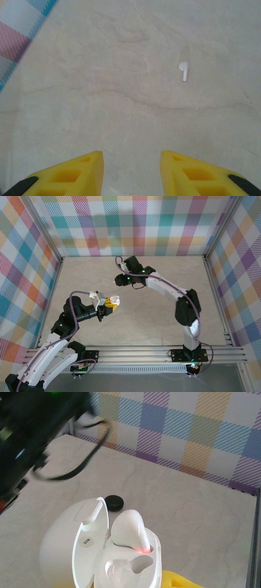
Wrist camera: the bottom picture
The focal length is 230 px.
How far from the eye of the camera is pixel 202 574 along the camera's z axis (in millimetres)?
433

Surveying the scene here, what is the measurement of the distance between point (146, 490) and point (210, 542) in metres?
0.226

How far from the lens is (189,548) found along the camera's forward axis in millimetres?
484

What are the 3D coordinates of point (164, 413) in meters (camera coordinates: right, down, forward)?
(0.112, -0.255, 0.780)

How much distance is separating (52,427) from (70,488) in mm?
436

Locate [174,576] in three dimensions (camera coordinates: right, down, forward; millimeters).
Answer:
(15, 30, 80)

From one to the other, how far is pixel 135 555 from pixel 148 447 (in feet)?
2.653

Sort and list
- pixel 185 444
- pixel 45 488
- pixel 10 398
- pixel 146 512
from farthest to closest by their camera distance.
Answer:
pixel 185 444 → pixel 45 488 → pixel 146 512 → pixel 10 398

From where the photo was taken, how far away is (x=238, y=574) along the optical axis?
1.445 ft

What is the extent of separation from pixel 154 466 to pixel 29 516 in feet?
1.400

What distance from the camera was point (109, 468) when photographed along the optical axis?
2.370 ft

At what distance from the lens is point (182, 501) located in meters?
0.626

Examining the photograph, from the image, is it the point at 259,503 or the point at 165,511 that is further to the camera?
the point at 259,503

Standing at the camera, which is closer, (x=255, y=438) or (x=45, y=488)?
(x=45, y=488)

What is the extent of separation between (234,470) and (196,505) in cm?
24.0

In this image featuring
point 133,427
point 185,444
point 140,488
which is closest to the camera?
point 140,488

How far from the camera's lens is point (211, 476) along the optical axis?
804 millimetres

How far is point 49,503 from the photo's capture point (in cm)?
55.5

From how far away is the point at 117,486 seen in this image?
650 millimetres

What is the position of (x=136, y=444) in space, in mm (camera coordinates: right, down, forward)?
(21, -170, 884)

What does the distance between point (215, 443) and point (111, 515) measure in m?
0.432

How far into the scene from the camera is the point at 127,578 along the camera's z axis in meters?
0.071

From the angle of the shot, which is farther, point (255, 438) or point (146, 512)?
point (255, 438)
